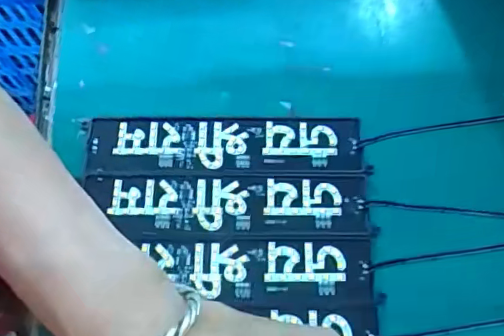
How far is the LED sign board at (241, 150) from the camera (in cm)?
31.8
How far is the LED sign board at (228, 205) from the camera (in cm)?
30.4
